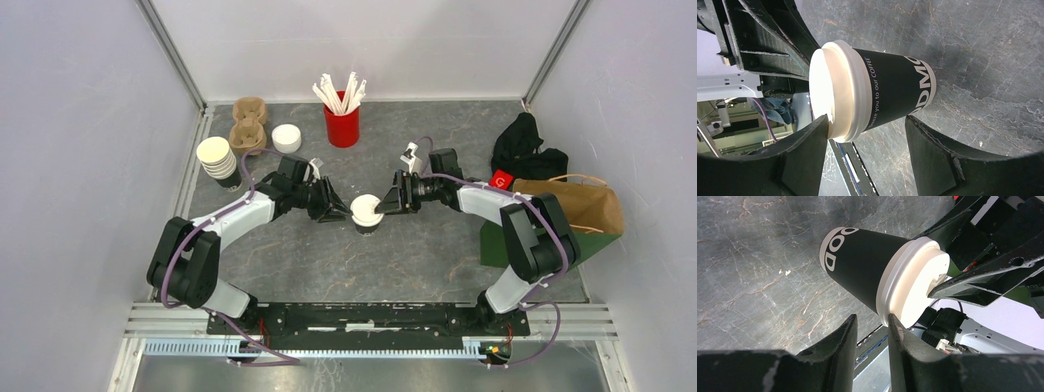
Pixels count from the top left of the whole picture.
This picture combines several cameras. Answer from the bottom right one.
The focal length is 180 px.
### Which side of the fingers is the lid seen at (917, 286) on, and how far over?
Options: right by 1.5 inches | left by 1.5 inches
right by 1.5 inches

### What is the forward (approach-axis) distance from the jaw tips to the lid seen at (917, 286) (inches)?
0.5 inches.

